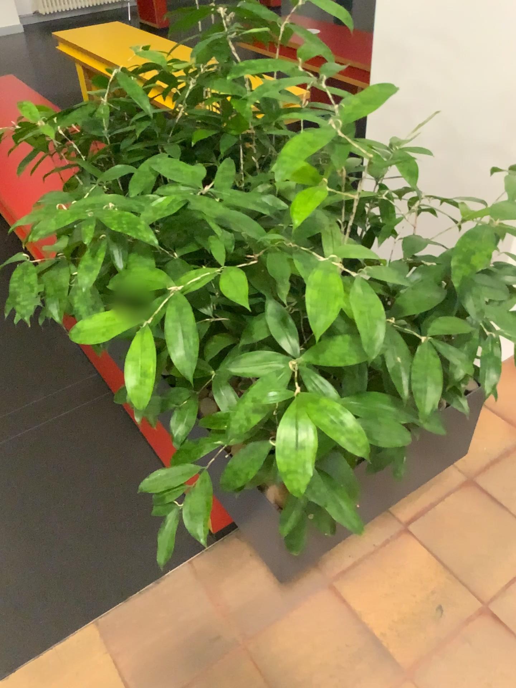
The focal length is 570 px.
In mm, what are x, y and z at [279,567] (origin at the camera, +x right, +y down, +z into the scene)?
(41, 417, 1031)

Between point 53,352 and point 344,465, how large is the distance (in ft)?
4.88

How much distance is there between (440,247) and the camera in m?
1.36

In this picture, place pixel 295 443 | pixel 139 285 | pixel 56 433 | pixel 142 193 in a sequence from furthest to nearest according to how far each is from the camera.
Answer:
pixel 56 433 > pixel 142 193 > pixel 139 285 > pixel 295 443

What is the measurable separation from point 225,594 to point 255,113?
3.47 ft

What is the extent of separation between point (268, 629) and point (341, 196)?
0.99m

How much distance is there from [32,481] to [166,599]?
548 mm

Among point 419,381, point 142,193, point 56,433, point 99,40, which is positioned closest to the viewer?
point 419,381

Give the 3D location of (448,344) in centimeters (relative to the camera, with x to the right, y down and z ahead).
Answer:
(26, 1, 77)

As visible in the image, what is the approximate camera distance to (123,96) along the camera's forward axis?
1.14 meters

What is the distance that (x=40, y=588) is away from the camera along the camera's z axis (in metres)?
1.37

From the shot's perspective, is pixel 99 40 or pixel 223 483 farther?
pixel 99 40

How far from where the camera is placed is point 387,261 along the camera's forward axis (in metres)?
0.83

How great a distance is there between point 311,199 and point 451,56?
1024 millimetres

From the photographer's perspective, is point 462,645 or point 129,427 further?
point 129,427

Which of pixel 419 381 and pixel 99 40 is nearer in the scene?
pixel 419 381

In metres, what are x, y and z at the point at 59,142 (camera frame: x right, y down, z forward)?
(-0.42, -0.42, 1.22)

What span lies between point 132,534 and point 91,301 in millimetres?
820

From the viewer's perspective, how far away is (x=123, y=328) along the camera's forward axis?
79 cm

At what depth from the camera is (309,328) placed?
2.71 ft

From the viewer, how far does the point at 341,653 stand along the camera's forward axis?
1.23 metres

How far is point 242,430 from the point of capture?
684 mm

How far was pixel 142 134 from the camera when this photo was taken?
4.10ft
